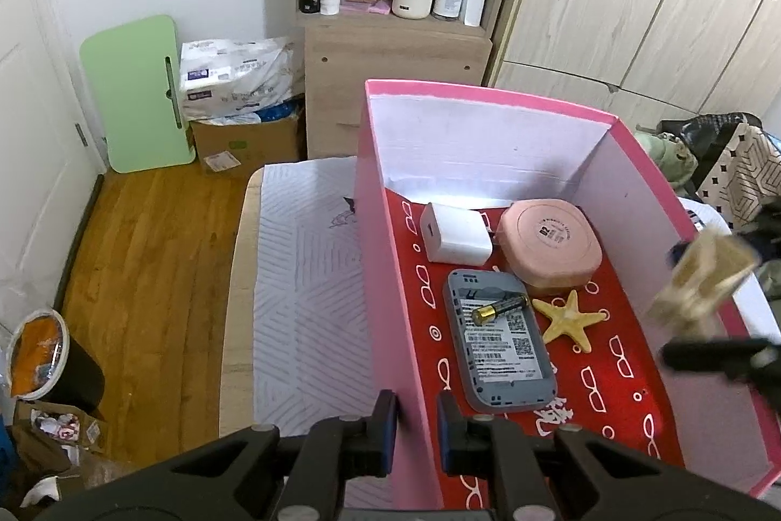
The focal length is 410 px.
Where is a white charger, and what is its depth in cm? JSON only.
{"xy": [457, 233], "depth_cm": 27.5}
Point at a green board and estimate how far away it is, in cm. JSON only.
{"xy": [136, 95], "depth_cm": 100.0}
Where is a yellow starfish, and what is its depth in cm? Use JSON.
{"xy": [567, 318], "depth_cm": 26.8}
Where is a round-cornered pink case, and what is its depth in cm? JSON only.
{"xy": [549, 243], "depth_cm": 28.1}
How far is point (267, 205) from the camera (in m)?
0.31
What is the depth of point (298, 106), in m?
1.09
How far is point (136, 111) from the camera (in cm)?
105.0
